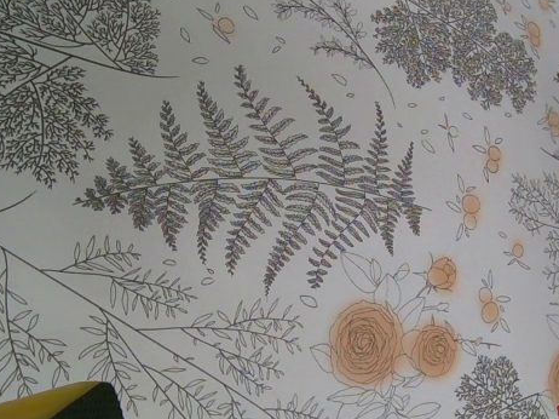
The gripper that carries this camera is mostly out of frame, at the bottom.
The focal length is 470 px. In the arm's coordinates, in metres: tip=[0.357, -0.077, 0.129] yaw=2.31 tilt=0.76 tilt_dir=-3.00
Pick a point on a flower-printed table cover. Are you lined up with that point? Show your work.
Flower-printed table cover: at (341, 196)
Spot straight below the gripper: (217, 351)
Offset right in the picture ≈ 0.058 m
Offset up in the picture ≈ 0.069 m
Picture right, in the arm's axes = (cos(yaw), sin(yaw)) = (cos(2.31), sin(2.31)) = (-0.674, 0.739)
Picture up, in the arm's axes = (-sin(yaw), cos(yaw)) = (-0.739, -0.674)
Move = offset right × picture right + offset up × picture up = 0.058 × (-0.674, 0.739) + 0.069 × (-0.739, -0.674) = (-0.090, -0.004) m
Target = tip + move = (0.357, -0.077) + (-0.090, -0.004) = (0.267, -0.081) m
Distance to move = √((-0.090)² + (-0.004)²) = 0.090 m
Lined up (within 0.02 m)? 0.090 ≥ 0.02, so no
